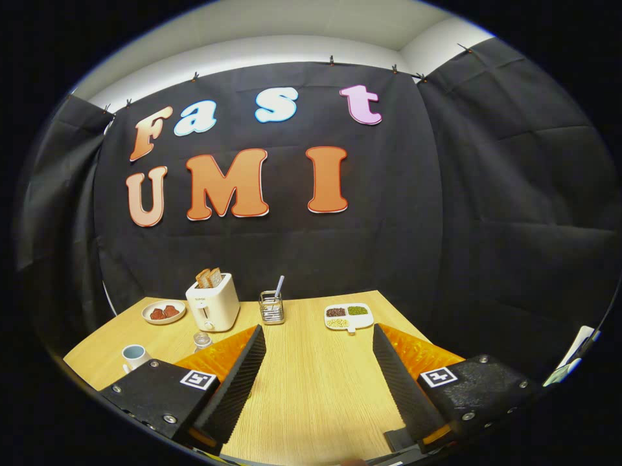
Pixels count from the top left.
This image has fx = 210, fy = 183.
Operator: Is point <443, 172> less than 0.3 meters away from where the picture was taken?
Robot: no
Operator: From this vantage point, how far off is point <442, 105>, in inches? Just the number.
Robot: 25.6
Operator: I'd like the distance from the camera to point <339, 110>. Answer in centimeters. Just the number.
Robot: 77.3
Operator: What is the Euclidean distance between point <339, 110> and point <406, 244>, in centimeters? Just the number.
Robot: 73.0
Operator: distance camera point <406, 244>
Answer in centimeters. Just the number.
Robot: 83.1
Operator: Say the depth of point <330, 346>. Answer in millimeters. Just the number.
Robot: 482
